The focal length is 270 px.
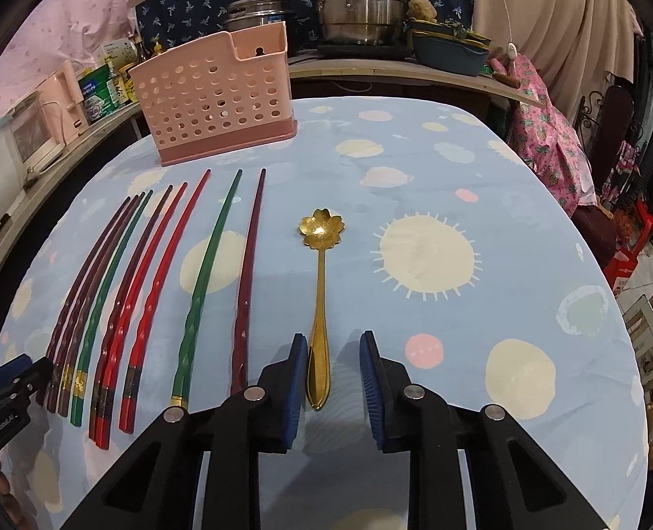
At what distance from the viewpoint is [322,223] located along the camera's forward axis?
0.566 ft

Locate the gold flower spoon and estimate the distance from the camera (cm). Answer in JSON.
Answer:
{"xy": [319, 314], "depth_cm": 13.8}

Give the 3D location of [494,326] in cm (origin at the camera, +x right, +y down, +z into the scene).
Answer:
(9.1, 3.3, 12.3)

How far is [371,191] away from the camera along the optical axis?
20.2 cm

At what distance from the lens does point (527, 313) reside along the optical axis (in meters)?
0.125

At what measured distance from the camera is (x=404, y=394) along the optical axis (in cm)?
7.2

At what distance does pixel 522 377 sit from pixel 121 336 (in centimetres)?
23.5

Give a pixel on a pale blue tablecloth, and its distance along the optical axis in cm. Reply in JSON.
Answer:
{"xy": [506, 167], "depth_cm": 23.0}

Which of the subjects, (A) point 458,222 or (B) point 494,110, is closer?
(A) point 458,222

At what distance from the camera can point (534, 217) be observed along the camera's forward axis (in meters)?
0.177

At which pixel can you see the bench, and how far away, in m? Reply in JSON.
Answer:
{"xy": [484, 180], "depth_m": 0.211}

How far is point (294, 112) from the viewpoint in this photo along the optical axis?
13.91 inches

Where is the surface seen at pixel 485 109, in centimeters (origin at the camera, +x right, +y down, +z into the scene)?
(47.0, -47.4, 60.3)

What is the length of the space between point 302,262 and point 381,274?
1.87 inches

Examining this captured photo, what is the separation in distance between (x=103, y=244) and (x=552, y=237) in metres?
0.406

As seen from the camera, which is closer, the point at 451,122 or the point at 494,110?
the point at 451,122

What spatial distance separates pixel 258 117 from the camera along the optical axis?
26.7cm

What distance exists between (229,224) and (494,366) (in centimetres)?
19.5

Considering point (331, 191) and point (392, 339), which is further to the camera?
point (331, 191)

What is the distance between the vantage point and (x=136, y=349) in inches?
4.92

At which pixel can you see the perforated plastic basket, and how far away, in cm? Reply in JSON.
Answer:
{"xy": [214, 110], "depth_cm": 24.7}
